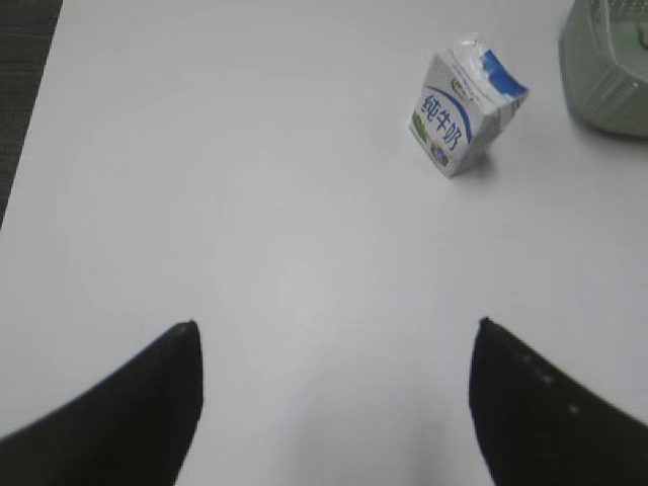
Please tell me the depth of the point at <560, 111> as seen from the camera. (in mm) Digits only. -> 455
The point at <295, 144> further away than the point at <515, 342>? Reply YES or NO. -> YES
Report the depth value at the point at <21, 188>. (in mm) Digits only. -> 431
